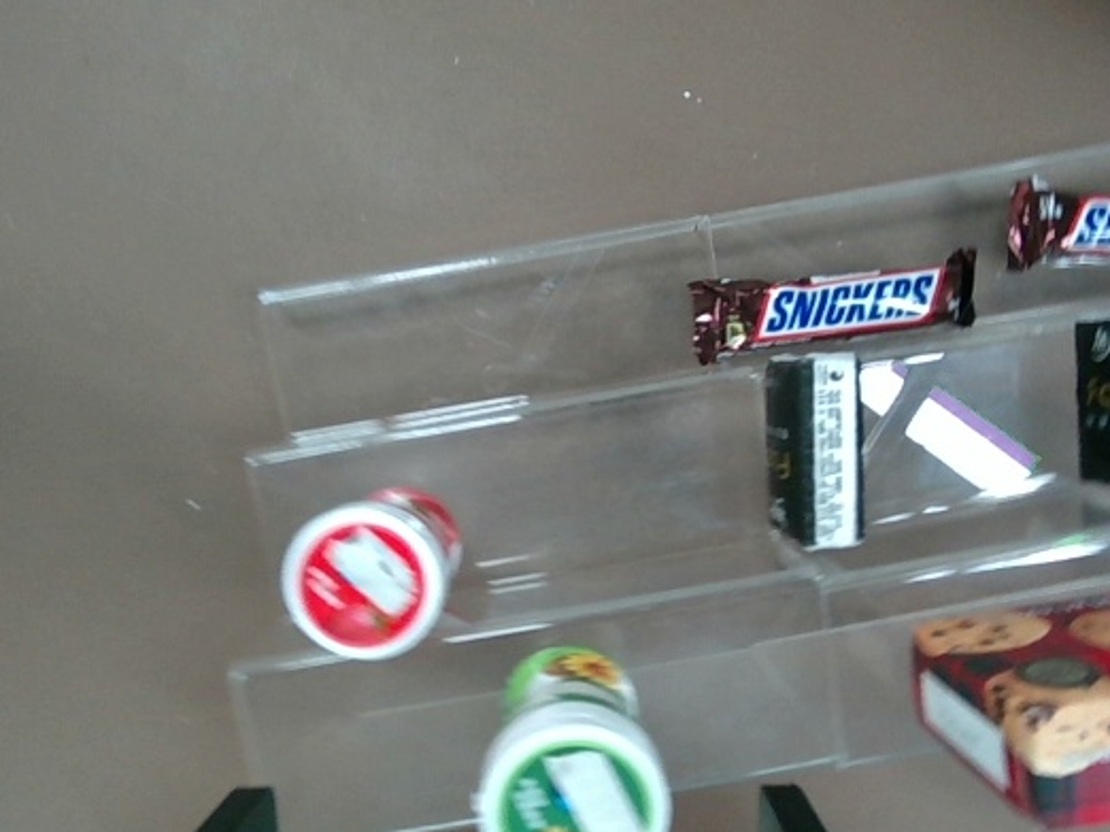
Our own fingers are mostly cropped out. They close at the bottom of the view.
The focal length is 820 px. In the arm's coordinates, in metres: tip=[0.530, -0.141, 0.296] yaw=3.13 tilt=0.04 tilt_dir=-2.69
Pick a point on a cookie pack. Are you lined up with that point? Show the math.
Cookie pack: at (1096, 711)
Going straight down, the gripper lands at: (540, 547)
Offset right in the image ~ 0.165 m
Offset up in the image ~ -0.017 m
Image right, in the arm's axes = (cos(yaw), sin(yaw)) = (cos(3.13), sin(3.13)) = (-1.000, 0.012)
Image up, in the arm's axes = (-sin(yaw), cos(yaw)) = (-0.012, -1.000)
Move = offset right * image right + offset up * image up = 0.165 * (-1.000, 0.012) + (-0.017) * (-0.012, -1.000) = (-0.165, 0.019) m
Goal = tip + move = (0.530, -0.141) + (-0.165, 0.019) = (0.365, -0.122) m
Distance to move = sqrt((-0.165)**2 + 0.019**2) = 0.166 m
Lined up (within 0.02 m)? 0.166 >= 0.02, so no
